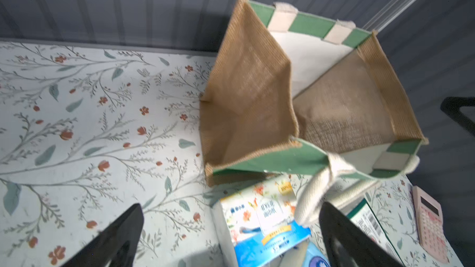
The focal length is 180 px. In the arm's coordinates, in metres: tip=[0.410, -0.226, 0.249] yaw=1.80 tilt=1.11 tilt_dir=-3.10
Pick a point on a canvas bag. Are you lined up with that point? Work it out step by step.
Canvas bag: pixel (305, 105)
Going straight down, the gripper lands at: (177, 230)
Error right in the image ≈ 0.218 m
Error up in the image ≈ 0.210 m
Image right, in the arm's axes = (cos(yaw), sin(yaw)) = (cos(1.80), sin(1.80)) = (-0.227, 0.974)
Image up, in the arm's axes = (-sin(yaw), cos(yaw)) = (-0.974, -0.227)
Move = error right × image right + error up × image up = 0.218 × (-0.227, 0.974) + 0.210 × (-0.974, -0.227) = (-0.254, 0.165) m
Goal = tip + move = (0.410, -0.226) + (-0.254, 0.165) = (0.156, -0.061) m
Distance to move = √((-0.254)² + 0.165²) = 0.303 m
Lined up (within 0.02 m)? 0.303 ≥ 0.02, so no
